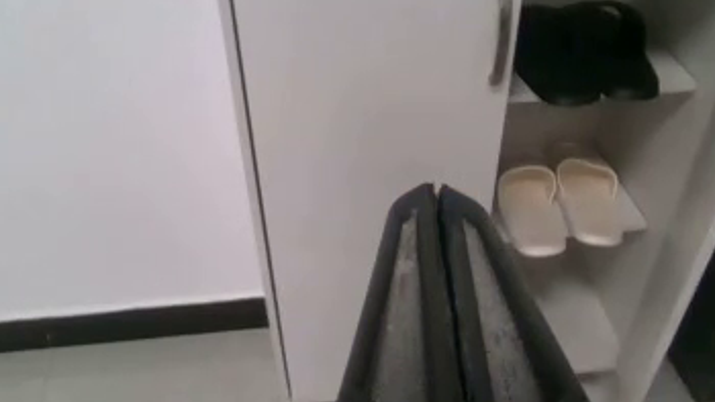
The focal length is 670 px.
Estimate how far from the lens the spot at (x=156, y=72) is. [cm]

91.5

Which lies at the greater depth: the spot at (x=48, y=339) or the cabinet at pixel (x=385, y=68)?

spot at (x=48, y=339)

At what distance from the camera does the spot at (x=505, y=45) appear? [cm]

61.1

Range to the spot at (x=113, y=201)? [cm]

103.2

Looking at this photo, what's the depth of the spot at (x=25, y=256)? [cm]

107.8

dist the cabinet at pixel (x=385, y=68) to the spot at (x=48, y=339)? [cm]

87.6

